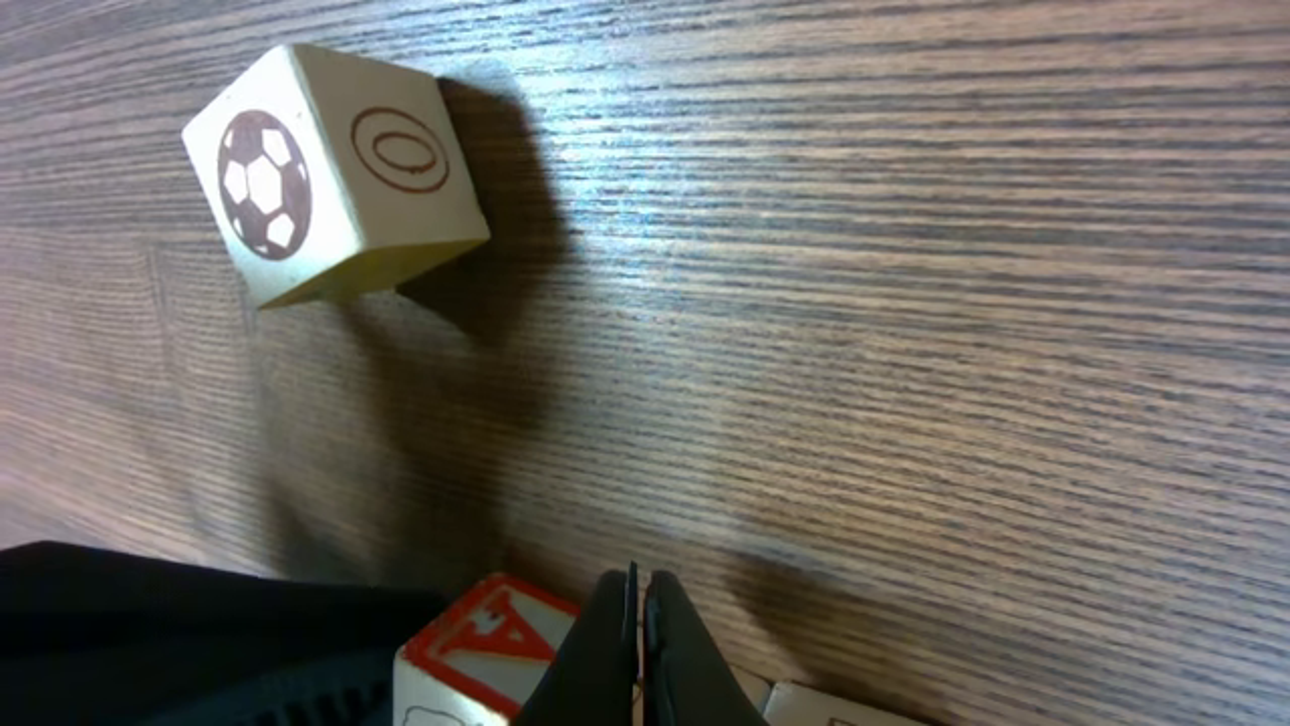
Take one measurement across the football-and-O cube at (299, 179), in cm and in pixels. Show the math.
Actual span: about 4.0 cm
Edge pixels: (212, 211), (451, 125)
Span in pixels = sqrt((451 - 212)^2 + (211 - 125)^2) = 254 px
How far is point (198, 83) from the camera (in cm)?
14.4
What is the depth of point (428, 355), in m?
0.131
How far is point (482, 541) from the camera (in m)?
0.136
